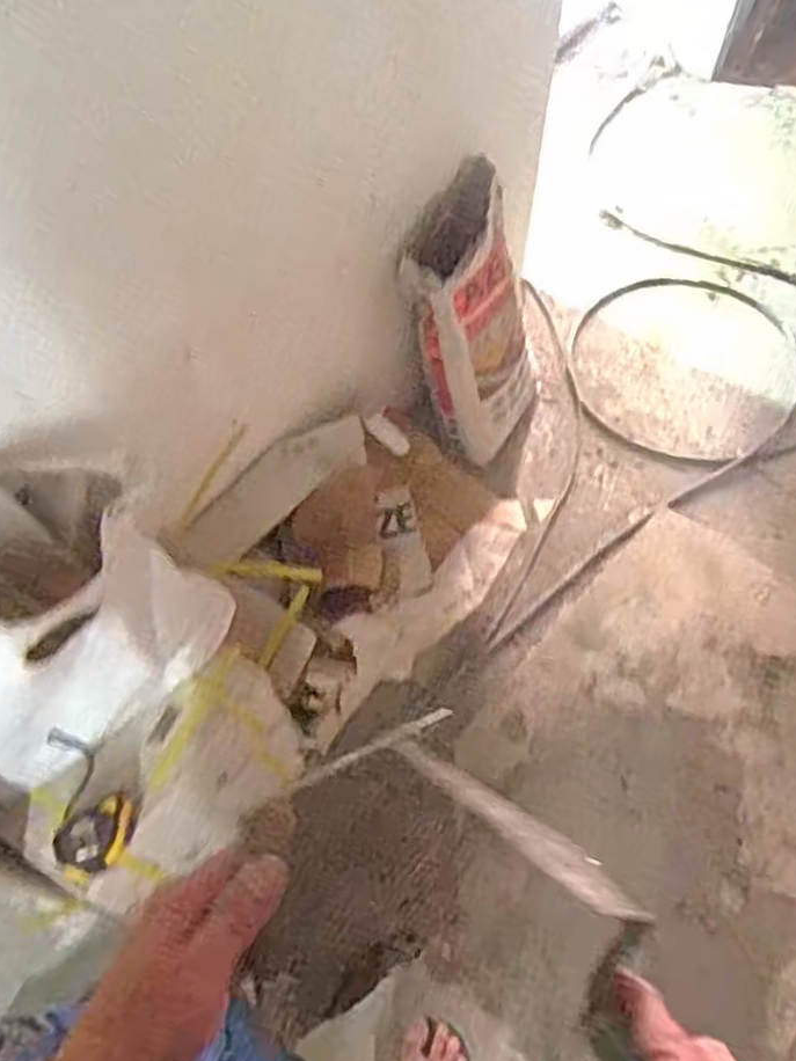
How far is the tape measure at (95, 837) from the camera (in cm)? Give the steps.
Endpoints: (55, 833), (134, 832)
True size ≈ 8.4 cm
Apparent size = √((134 − 55)² + (833 − 832)²) = 79 px
Focal length ≈ 820 px
Depth = focal length × true size / apparent size = 820 × 8.4 / 79 = 87.2 cm
